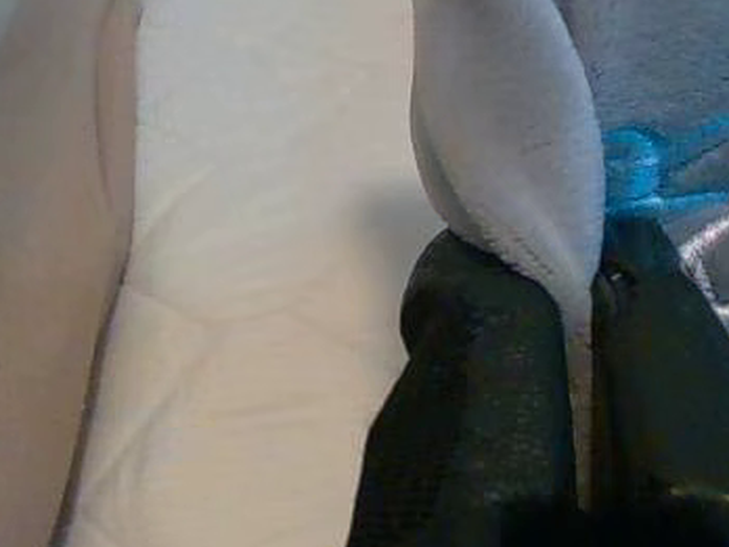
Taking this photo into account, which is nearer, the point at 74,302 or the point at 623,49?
the point at 623,49

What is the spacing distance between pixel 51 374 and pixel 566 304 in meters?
0.31

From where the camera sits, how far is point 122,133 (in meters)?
0.51

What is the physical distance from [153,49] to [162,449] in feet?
1.08

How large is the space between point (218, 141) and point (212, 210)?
0.06 meters

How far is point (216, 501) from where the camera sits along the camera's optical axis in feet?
1.10

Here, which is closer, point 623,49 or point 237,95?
point 623,49

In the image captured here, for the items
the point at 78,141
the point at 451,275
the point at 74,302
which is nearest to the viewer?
the point at 451,275

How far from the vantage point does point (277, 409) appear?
1.182 feet

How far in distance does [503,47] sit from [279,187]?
1.263 feet

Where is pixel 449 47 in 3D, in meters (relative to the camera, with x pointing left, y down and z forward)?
(-0.009, -0.024, 0.091)

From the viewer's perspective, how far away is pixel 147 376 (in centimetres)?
38.5

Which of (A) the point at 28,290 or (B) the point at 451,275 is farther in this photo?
(A) the point at 28,290

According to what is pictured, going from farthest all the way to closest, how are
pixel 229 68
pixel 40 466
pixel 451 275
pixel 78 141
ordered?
pixel 229 68
pixel 78 141
pixel 40 466
pixel 451 275

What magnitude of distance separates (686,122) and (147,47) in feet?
1.83

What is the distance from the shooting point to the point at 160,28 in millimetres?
615

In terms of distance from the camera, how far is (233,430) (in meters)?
0.36

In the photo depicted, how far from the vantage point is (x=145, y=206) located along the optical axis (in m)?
0.47

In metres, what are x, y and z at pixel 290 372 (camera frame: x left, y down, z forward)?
(0.030, 0.041, 0.374)

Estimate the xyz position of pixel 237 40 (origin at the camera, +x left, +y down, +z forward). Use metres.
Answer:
(0.085, -0.157, 0.589)

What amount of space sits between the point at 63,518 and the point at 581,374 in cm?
30.5

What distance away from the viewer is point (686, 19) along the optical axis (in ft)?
0.28

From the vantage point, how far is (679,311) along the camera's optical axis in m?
0.07
